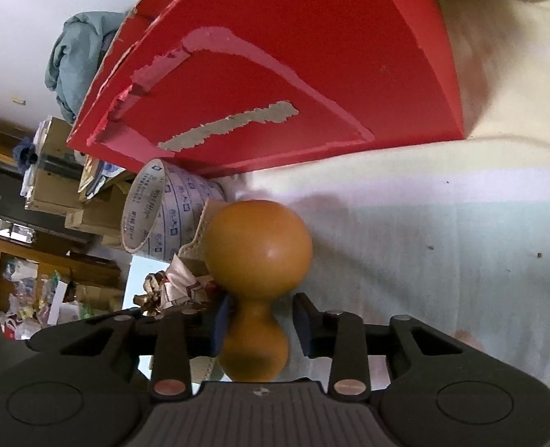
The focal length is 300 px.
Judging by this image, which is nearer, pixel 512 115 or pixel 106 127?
pixel 512 115

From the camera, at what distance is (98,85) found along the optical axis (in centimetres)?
25.8

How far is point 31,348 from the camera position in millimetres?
113

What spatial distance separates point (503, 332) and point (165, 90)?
188mm

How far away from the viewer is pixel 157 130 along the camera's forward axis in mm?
178

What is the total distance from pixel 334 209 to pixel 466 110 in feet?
0.312

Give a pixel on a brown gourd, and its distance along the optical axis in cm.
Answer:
(258, 281), 12.1 cm

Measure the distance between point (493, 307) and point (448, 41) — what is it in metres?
0.147

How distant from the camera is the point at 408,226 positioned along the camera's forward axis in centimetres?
14.0

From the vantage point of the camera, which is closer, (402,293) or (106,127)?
(402,293)

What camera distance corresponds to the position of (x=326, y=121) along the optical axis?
0.470 ft

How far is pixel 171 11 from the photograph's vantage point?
0.267 ft

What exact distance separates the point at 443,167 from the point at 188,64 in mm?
126

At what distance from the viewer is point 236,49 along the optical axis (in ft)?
0.330

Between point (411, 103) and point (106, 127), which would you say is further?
point (106, 127)

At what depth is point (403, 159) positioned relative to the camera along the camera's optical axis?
0.150 meters

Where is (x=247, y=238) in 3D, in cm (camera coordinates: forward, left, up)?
(12.1, 1.1, -0.6)

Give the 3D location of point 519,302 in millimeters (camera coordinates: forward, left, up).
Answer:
(93, -101, -32)
